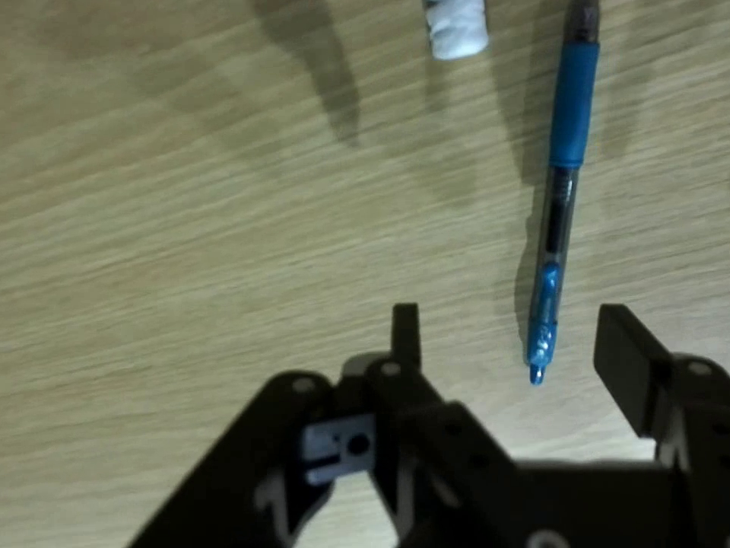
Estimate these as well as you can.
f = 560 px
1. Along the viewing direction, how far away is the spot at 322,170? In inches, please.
8.5
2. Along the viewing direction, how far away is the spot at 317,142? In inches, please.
8.4
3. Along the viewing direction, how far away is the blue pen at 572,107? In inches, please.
7.0
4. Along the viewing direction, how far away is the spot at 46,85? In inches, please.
9.2
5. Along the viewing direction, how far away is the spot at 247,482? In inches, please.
3.6
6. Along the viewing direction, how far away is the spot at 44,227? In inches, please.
10.2
